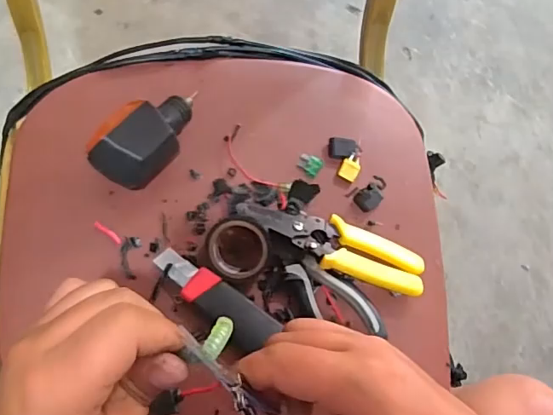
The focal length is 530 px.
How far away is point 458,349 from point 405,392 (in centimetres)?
72.6

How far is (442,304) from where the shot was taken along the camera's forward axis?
1.433 feet

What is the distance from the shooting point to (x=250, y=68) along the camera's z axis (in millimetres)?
484

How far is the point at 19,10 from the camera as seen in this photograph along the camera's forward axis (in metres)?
0.442

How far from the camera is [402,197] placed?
461 mm

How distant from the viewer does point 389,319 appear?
413mm

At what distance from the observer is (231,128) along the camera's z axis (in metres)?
0.451

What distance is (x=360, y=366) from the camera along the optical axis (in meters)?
0.224

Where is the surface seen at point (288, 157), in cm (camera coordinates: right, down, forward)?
(1.1, -4.3, 45.4)

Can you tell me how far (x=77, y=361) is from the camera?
18.3 centimetres

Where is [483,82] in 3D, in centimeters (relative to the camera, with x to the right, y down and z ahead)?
(46.6, -28.2, 108.1)

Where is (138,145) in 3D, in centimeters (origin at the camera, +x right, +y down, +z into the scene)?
(-10.3, -4.8, 38.5)

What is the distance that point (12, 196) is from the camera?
1.353 feet
